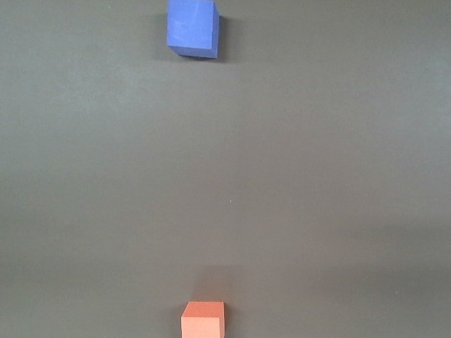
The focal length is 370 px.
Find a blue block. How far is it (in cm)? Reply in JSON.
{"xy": [192, 36], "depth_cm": 48.6}
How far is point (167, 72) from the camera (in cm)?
55.2
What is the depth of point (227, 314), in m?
0.63
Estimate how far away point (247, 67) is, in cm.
55.0
